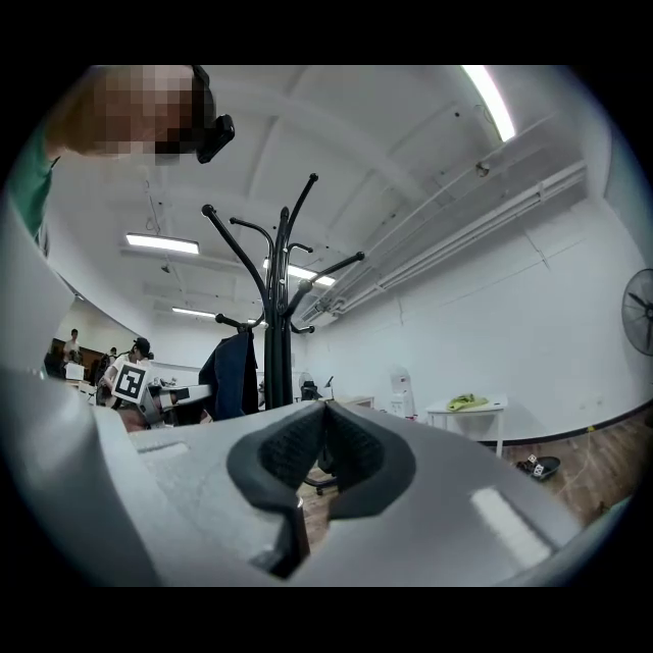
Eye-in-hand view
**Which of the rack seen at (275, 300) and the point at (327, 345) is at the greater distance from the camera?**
The point at (327, 345), by depth.

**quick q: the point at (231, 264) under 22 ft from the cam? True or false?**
true

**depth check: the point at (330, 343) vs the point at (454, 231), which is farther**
That's the point at (330, 343).

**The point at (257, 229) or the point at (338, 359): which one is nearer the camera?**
It's the point at (257, 229).

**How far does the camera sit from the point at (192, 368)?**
Maybe 12.6 ft.

